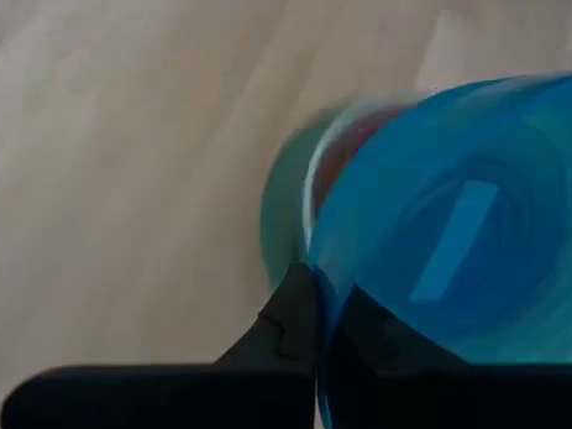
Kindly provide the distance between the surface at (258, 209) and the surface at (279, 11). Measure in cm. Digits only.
17.2
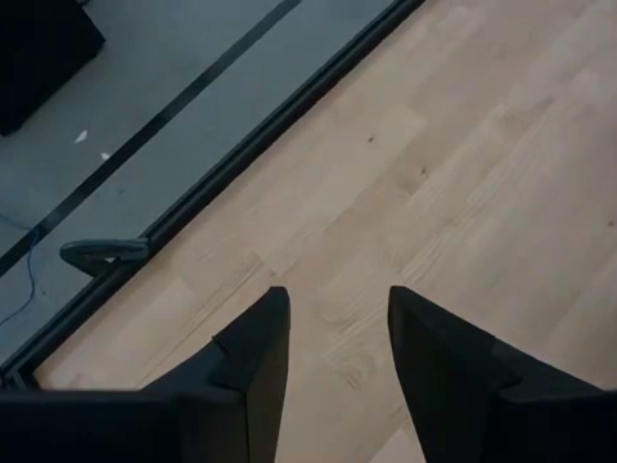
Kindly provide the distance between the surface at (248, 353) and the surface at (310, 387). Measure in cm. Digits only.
32.3
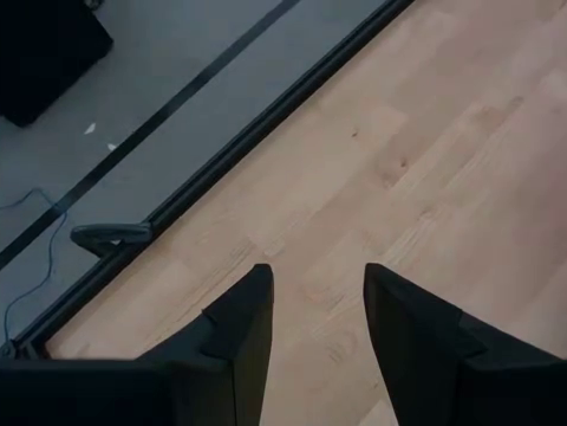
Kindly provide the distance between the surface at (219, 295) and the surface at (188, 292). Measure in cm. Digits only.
3.7
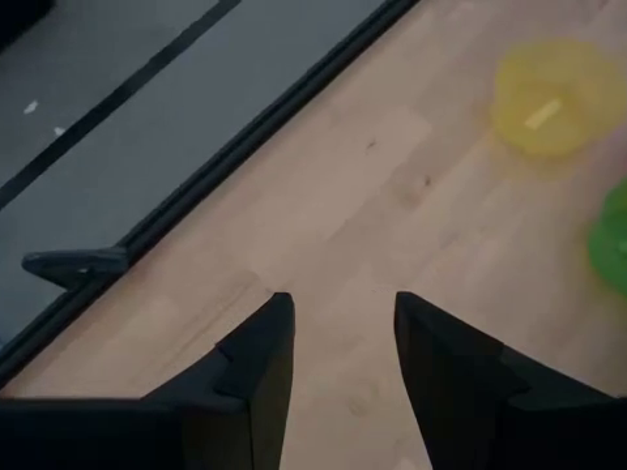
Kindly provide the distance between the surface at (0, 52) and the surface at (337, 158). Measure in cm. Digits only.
180.2
